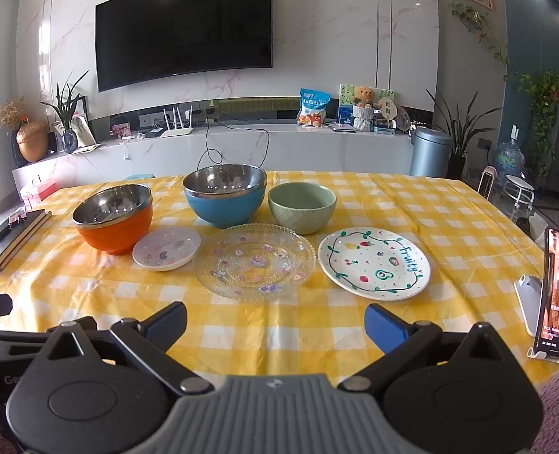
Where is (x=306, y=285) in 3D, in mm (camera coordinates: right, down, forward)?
(31, 66, 303)

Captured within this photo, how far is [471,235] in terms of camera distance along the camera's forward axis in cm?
39.5

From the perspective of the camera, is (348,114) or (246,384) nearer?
(246,384)

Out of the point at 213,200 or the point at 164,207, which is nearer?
the point at 213,200

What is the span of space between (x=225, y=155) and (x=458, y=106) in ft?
5.74

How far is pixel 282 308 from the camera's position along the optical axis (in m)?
0.27

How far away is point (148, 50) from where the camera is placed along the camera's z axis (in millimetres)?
1337

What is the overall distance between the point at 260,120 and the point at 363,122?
26.12 inches

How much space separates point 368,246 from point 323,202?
0.10m

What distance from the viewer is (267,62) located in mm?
1440

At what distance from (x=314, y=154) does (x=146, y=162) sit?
1.04 m

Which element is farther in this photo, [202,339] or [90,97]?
[90,97]

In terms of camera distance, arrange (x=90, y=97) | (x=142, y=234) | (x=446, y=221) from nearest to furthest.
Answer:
(x=142, y=234), (x=446, y=221), (x=90, y=97)

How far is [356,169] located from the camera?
163.7 centimetres

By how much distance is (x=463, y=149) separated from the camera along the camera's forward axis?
1604mm

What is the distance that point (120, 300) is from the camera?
273 mm

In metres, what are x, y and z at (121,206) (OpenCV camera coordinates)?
(-0.243, -0.033, 0.374)

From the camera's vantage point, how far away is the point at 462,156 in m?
1.74

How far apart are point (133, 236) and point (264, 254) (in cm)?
18.0

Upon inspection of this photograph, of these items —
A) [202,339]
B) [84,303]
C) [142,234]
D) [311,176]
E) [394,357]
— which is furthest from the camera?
[311,176]

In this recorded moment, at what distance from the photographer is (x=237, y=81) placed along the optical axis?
157.8cm

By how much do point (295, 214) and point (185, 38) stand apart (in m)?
1.61

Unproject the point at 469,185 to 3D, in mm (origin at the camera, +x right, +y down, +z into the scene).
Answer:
(1389, -322, 1652)
